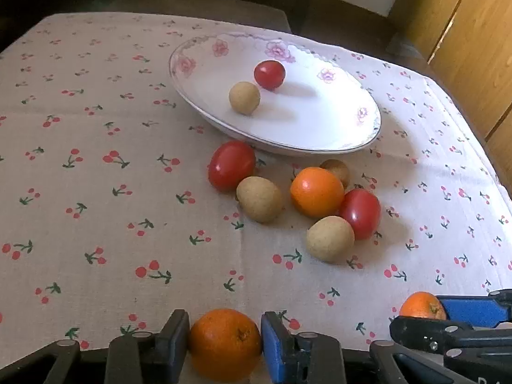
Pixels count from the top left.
From where the picture was taken, the white flowered plate at 345,130 is about 11 in away.
The camera sees the cherry tomato at 269,74 at a depth of 11 in.
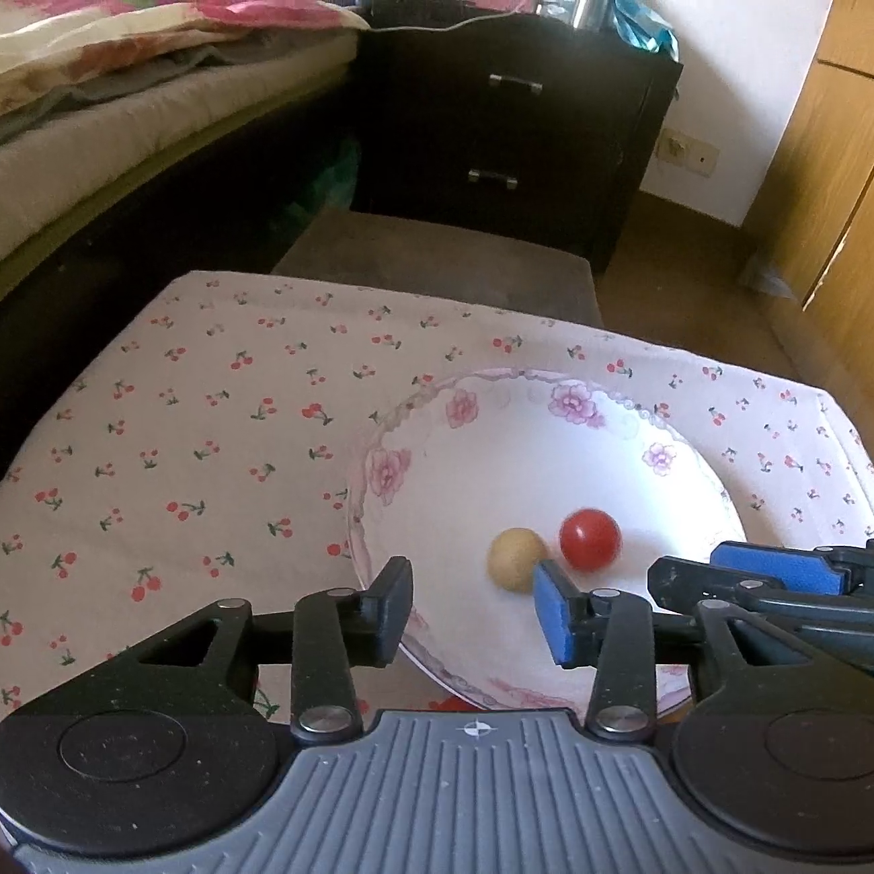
From where the picture was taken, the tomato at 589,540 is about 8 in away.
The camera sees the tan fruit at 512,559 at a depth of 8 in.
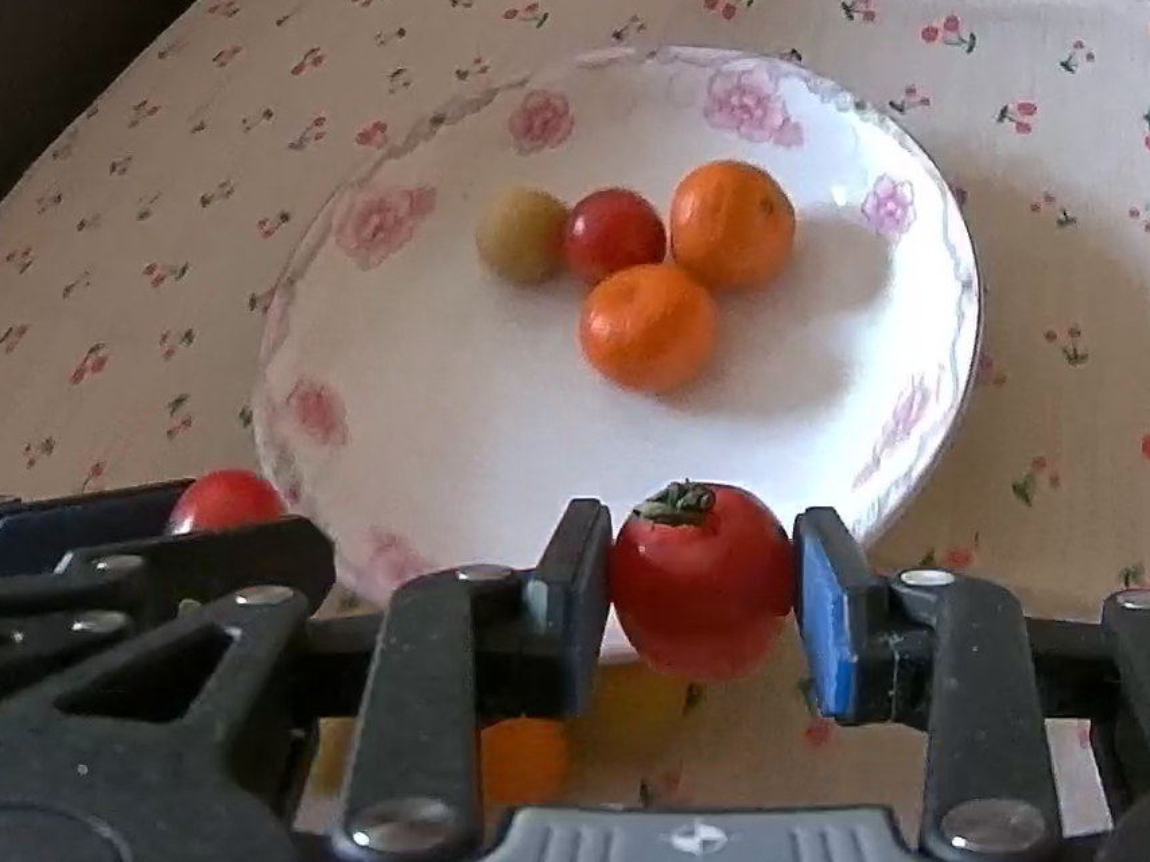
From where the picture was taken, the pale round fruit at 523,236 is about 11 in away.
The camera sees the small red tomato at 613,236 at a depth of 10 in.
